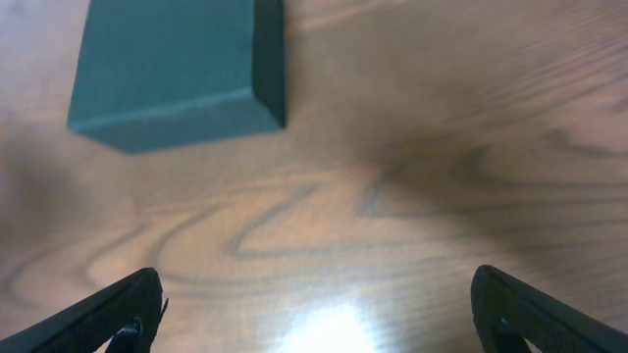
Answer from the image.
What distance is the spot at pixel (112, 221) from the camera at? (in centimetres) 36.8 centimetres
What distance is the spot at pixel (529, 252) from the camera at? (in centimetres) 25.1 centimetres
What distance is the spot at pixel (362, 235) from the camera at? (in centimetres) 28.9 centimetres
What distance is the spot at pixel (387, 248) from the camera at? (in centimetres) 28.1 centimetres
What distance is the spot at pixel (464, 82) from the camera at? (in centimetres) 30.0 centimetres
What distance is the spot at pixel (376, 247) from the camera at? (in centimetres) 28.3 centimetres
